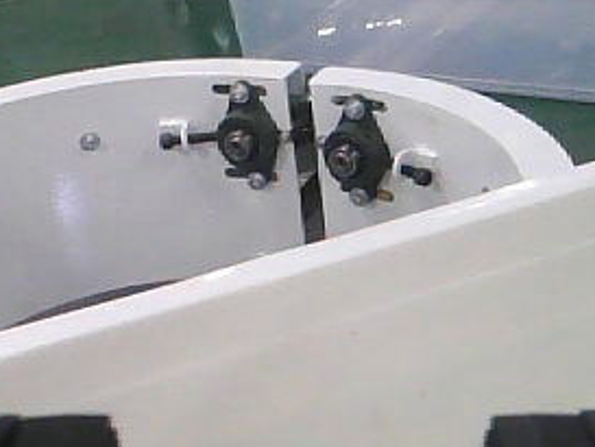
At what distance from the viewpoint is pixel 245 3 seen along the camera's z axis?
1.130 meters

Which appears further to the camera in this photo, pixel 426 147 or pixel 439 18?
pixel 439 18

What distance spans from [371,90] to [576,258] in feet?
2.056

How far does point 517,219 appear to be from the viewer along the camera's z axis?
0.342 metres

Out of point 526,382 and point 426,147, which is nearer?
point 526,382

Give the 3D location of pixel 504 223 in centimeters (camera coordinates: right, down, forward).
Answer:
(6.5, 0.0, 34.1)

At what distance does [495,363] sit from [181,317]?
111mm

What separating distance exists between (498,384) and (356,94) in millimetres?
640

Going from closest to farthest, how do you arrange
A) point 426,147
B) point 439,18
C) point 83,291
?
point 426,147 < point 439,18 < point 83,291

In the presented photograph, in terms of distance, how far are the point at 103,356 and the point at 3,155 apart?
0.782m

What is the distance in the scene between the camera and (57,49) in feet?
4.319

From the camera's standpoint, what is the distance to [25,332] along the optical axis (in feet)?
1.013

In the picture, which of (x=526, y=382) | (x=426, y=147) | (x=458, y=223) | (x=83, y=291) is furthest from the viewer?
(x=83, y=291)

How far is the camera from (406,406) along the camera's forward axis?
1.151ft

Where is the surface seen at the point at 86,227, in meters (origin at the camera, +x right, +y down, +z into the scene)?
(-0.217, 0.005, 1.105)

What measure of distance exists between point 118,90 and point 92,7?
44.9cm

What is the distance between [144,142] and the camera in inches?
42.69

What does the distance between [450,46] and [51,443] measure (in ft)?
3.092

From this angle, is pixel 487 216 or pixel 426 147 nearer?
pixel 487 216

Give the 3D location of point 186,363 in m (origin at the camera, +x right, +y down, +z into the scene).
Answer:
(-0.033, 0.041, 0.317)

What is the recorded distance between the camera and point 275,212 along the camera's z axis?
108.7 centimetres

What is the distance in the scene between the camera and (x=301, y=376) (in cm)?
33.2

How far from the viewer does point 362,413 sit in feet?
1.134
